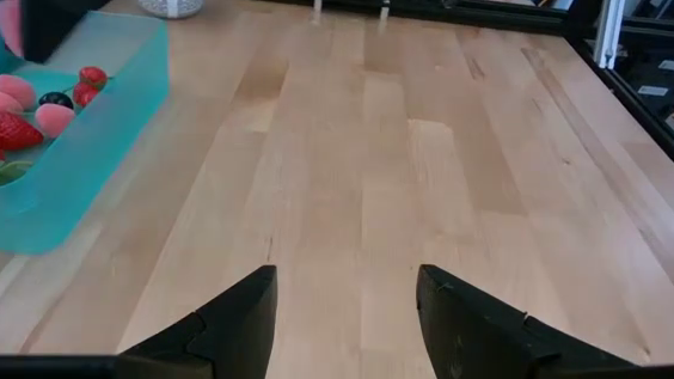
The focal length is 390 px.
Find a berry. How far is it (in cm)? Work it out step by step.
Position in the image: (17, 135)
Opposite edges: (14, 149), (22, 118)
Span in the image = √((22 − 14)² + (149 − 118)²) = 32 px
Real span ≈ 2.7 cm
Depth = focal length × real span ÷ span in the image = 390 × 2.7 ÷ 32 = 32.9 cm
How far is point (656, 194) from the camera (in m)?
0.363
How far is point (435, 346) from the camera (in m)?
0.092
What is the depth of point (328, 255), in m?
0.279
